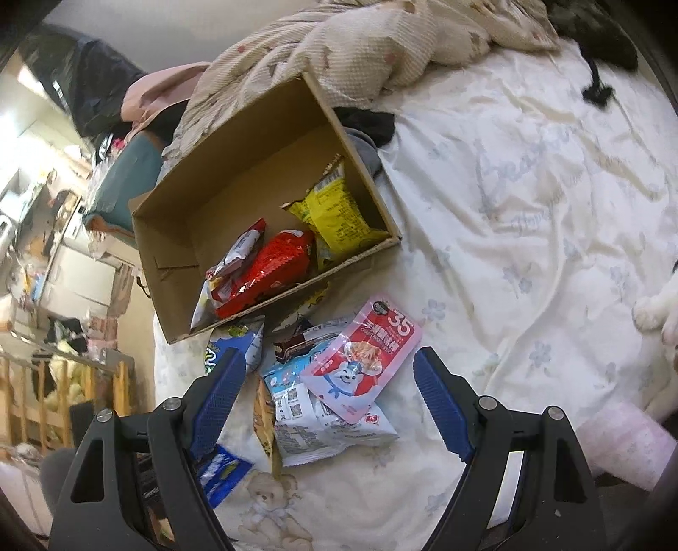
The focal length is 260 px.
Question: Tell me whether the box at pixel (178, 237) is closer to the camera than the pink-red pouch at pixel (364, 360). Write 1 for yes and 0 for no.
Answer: 0

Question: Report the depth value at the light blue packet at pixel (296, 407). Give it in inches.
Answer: Estimated at 7.6 in.

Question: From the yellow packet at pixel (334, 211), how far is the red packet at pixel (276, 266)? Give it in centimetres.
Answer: Best guess: 7.3 cm.

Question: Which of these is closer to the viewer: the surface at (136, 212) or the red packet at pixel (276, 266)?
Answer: The red packet at pixel (276, 266) is nearer.

